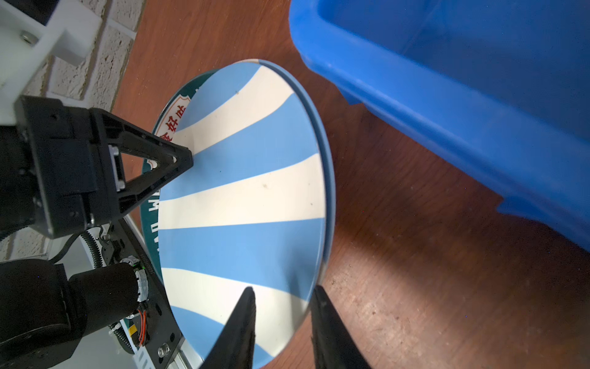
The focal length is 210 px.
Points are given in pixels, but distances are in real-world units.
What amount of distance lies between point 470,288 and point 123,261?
347 millimetres

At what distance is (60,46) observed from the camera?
4.91 inches

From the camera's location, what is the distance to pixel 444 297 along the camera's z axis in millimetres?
125

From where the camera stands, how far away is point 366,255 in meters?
0.15

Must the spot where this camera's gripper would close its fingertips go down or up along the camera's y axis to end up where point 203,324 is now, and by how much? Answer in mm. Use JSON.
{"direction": "down", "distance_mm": 48}

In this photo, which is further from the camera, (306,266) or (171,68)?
(171,68)

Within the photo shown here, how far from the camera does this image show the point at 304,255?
0.10m

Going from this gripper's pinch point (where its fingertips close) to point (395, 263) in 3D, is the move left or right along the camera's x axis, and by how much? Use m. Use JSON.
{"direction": "right", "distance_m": 0.077}

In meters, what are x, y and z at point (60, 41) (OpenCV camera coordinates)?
(-0.133, -0.078, 0.123)

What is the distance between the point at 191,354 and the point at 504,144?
1.000 ft

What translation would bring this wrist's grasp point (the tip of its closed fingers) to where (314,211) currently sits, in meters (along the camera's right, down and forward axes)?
(0.017, -0.036, 0.009)

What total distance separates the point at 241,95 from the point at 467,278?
0.18 meters

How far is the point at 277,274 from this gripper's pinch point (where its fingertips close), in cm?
2.0

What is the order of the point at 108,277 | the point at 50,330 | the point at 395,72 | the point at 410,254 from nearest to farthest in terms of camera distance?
the point at 395,72
the point at 410,254
the point at 50,330
the point at 108,277

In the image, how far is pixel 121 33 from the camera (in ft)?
1.22

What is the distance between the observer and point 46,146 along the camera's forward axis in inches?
3.79

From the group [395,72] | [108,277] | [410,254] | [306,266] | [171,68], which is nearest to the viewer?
[395,72]

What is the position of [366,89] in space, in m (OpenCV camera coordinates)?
(0.025, -0.025, 0.061)

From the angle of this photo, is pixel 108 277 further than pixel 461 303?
Yes

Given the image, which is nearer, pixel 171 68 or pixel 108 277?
pixel 108 277

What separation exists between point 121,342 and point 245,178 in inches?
13.51

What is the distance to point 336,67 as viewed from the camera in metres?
0.07

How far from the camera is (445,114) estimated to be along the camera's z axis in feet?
0.17

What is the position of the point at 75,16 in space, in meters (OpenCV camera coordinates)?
(-0.129, -0.095, 0.128)

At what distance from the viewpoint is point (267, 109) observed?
131mm

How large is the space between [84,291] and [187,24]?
1.011 feet

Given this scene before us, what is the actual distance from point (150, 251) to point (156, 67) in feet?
0.77
